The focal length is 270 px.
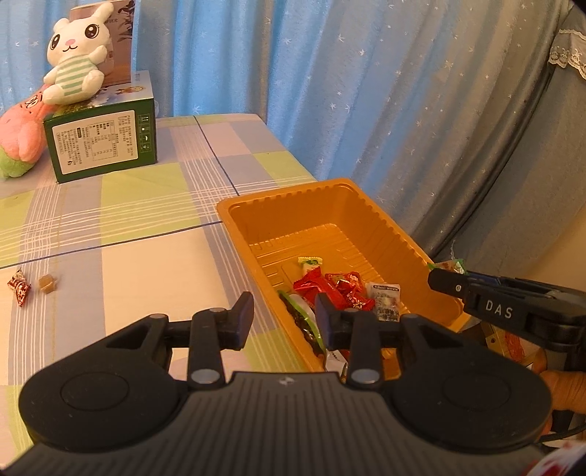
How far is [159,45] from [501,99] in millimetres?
1203

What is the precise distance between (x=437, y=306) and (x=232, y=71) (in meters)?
0.739

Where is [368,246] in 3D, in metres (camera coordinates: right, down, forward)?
(0.121, 0.021, 0.386)

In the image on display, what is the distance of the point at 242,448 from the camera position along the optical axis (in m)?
0.038

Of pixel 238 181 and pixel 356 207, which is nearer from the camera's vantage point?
pixel 356 207

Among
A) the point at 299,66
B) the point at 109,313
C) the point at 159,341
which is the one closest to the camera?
the point at 159,341

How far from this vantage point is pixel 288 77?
70.0 cm

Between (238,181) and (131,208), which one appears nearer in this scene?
(131,208)

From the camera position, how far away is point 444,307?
292 mm

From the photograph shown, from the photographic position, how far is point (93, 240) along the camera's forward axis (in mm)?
310

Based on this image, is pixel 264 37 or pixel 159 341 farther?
pixel 264 37

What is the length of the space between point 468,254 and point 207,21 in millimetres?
1272

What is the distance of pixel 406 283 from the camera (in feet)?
1.106

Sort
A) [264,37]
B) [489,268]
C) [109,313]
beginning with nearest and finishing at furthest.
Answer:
[109,313] → [264,37] → [489,268]

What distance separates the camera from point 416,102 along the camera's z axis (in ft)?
2.605

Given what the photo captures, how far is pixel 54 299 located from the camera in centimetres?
23.6

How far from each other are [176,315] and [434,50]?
974 millimetres

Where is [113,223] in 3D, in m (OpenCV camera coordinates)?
(-0.247, -0.012, 0.339)

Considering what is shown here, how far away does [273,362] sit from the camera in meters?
0.261

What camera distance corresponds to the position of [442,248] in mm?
1218

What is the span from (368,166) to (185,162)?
28.81 inches

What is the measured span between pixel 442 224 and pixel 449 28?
35.02 inches

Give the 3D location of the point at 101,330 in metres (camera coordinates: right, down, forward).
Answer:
(-0.200, 0.108, 0.235)
